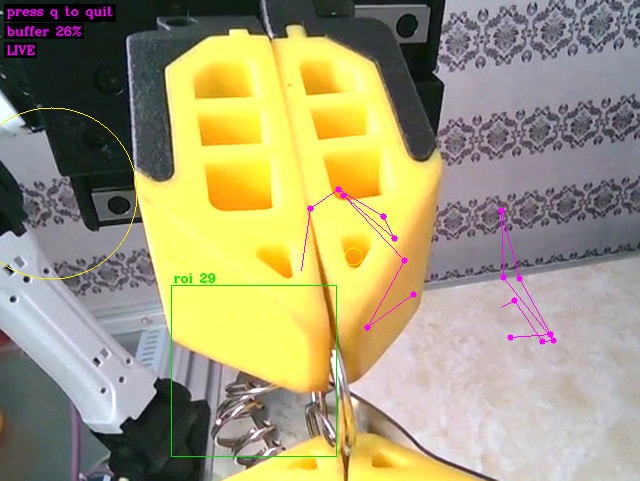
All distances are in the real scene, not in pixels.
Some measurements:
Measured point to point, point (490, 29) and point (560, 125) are 7 inches apart.
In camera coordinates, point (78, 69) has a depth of 5 inches.
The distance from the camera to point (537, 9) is 25 inches.
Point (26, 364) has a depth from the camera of 30 inches.
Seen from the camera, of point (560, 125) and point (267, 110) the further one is point (560, 125).
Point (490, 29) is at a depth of 25 inches.
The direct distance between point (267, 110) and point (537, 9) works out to 26 inches.
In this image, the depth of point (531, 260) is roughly 34 inches.
